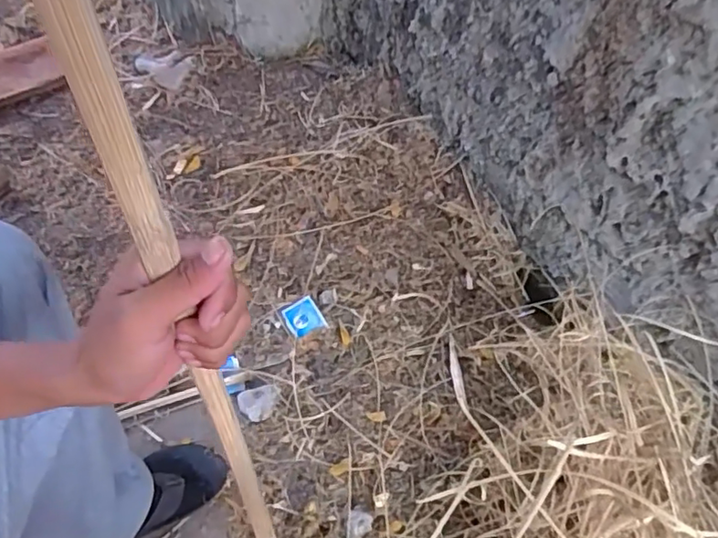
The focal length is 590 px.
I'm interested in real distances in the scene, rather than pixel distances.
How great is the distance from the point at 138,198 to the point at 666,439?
697 millimetres

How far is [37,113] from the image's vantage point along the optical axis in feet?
4.150

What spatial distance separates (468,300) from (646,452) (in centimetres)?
36.2

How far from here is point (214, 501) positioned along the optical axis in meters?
0.785

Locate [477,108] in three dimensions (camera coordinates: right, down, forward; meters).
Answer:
(0.202, -0.277, 1.084)

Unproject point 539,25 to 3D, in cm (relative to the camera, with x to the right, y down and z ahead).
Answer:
(25.9, -35.2, 92.5)

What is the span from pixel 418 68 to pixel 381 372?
601mm

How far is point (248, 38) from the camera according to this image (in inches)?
51.59

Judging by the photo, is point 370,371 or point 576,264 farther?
point 576,264

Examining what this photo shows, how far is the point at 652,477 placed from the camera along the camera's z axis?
0.712 metres

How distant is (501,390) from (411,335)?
160 millimetres

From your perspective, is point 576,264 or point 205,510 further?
point 576,264

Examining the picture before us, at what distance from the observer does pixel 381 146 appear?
1169 millimetres

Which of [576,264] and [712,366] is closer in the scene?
[712,366]

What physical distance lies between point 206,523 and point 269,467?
0.118 meters

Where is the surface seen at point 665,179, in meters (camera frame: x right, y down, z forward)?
(0.401, -0.115, 0.835)

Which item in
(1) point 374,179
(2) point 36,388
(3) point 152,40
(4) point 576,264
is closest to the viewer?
(2) point 36,388

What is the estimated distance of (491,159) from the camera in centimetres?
109.3

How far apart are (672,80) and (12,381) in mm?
802

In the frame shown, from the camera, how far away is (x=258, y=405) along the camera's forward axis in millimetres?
878

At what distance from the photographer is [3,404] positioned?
0.332 metres

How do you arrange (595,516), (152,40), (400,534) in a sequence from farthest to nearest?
(152,40), (400,534), (595,516)

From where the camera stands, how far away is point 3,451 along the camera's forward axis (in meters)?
0.403
